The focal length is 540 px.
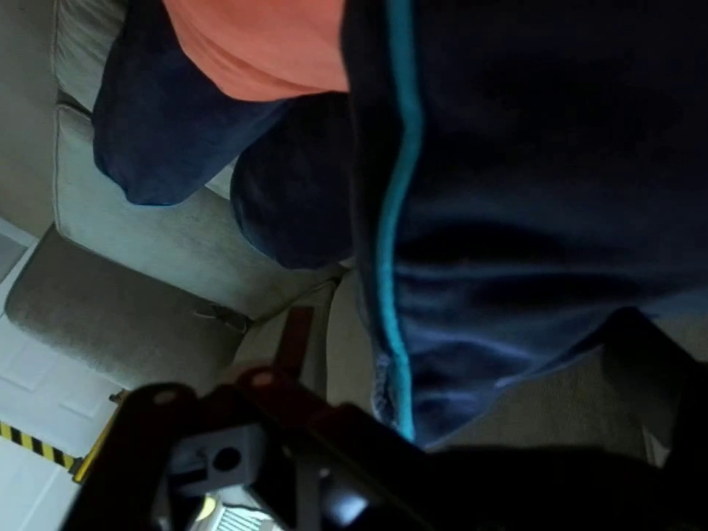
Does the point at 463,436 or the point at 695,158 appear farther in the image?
the point at 463,436

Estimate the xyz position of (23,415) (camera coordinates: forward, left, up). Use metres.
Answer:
(3.133, 1.906, -0.869)

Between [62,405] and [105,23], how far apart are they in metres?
3.15

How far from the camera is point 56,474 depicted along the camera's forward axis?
3.09 m

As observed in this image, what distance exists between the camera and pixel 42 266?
53.37 inches

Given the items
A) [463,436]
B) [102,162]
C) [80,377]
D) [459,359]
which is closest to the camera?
[459,359]

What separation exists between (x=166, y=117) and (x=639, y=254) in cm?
50.1

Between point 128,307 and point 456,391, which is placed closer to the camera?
point 456,391

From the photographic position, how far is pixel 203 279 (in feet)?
4.28

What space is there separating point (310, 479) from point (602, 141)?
88mm

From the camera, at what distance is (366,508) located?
8.1 centimetres

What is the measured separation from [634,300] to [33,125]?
7.874 ft

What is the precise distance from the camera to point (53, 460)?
10.146 ft

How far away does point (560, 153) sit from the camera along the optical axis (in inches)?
4.42

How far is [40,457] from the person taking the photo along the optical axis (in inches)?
121.14

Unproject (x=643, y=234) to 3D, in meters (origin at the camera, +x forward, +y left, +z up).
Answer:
(0.121, -0.065, 0.007)

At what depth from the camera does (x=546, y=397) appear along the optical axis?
476 mm

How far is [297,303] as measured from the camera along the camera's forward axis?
115.9cm

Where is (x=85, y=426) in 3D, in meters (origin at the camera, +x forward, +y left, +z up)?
(3.262, 1.613, -0.972)

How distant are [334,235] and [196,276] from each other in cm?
80.7

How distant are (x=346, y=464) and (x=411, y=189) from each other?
0.203 feet

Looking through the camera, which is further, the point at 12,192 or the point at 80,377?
the point at 80,377

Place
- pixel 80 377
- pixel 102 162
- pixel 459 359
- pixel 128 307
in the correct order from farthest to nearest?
pixel 80 377
pixel 128 307
pixel 102 162
pixel 459 359
